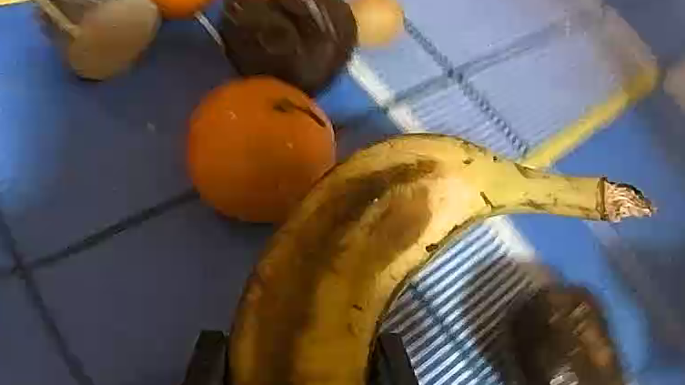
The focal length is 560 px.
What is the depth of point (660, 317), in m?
0.170
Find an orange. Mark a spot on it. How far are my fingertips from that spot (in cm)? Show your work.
Where the fingertips would meet: at (296, 346), depth ≈ 13.1 cm
Orange: at (258, 143), depth ≈ 13.7 cm
Ahead = object depth - fingertip depth = 13.7 - 13.1 = 0.6 cm
Right of the fingertips ≈ -0.9 cm
Down from the fingertips ≈ -4.9 cm
Straight-line distance = √(ahead² + right² + down²) = √(0.6² + (-0.9)² + (-4.9)²) = 5.0 cm
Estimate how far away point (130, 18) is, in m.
0.160
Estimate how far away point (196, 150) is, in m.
0.143
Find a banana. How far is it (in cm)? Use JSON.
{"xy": [390, 208], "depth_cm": 12.0}
